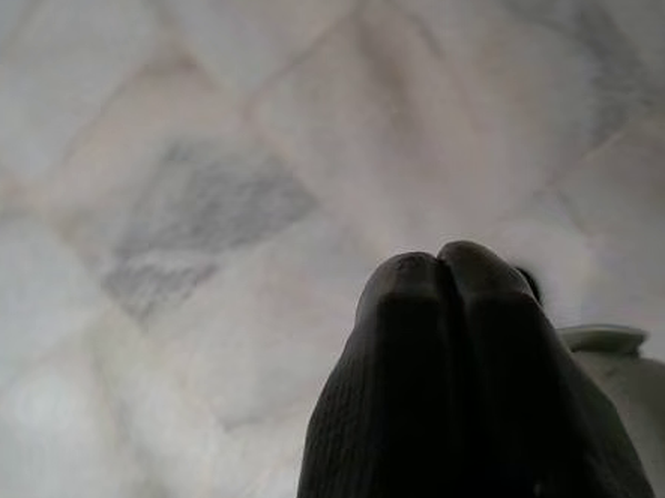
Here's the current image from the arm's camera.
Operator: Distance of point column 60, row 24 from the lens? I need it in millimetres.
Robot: 826 mm
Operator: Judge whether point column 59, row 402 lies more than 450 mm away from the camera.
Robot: Yes
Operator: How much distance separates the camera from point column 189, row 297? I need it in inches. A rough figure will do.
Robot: 28 in
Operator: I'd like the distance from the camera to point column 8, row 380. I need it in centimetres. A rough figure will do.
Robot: 78 cm
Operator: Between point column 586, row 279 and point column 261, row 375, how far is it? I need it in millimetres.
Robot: 367 mm
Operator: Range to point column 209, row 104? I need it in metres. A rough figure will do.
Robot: 0.72 m
